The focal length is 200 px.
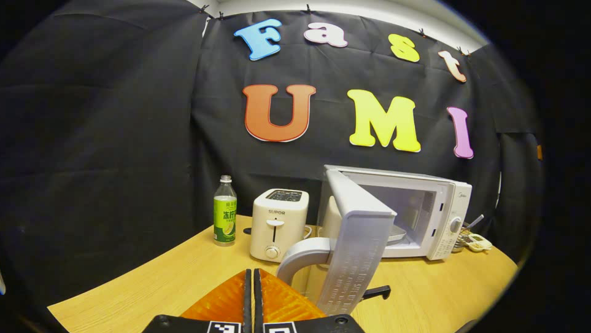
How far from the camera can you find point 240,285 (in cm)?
10.3

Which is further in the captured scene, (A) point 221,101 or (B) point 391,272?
(A) point 221,101

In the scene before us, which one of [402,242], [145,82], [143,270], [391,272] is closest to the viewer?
[143,270]

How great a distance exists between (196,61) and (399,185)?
3.190ft

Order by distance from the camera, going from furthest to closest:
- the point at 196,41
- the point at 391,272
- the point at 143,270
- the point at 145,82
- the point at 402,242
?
the point at 196,41 > the point at 145,82 > the point at 402,242 > the point at 391,272 > the point at 143,270

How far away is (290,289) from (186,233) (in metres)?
0.822

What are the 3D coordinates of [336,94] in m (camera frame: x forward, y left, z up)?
(0.800, -0.191, 0.358)

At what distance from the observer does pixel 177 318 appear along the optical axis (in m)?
0.049

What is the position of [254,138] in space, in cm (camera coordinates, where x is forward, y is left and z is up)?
(78.5, 16.5, 13.2)

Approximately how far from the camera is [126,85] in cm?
44.6

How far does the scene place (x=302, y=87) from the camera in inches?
31.53

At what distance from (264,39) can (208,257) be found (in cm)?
109.3

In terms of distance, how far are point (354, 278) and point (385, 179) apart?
1.054 feet

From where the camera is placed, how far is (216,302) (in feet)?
0.255

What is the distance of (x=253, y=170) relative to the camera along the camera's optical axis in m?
0.780

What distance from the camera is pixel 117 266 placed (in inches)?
15.89

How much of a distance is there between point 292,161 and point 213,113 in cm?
41.1

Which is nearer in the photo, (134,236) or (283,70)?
(134,236)

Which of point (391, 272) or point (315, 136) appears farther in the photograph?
point (315, 136)

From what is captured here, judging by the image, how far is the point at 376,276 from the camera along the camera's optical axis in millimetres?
349

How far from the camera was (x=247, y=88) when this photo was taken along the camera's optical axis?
792 mm

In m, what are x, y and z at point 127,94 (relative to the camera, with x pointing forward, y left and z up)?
(0.459, 0.564, 0.319)

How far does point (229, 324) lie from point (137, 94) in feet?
2.603
